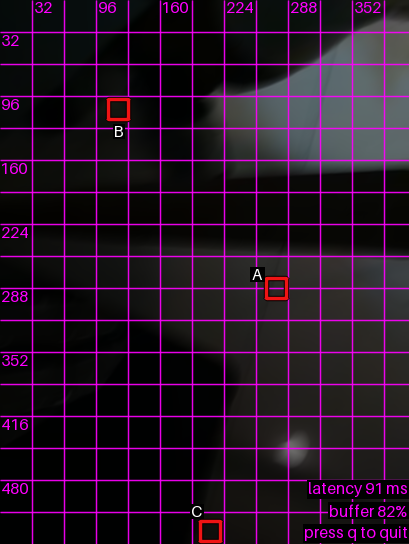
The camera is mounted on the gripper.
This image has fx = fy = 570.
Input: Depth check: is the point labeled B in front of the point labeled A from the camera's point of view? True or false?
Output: True
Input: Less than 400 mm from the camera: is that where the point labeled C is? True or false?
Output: False
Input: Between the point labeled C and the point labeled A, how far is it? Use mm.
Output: It's about 427 mm.
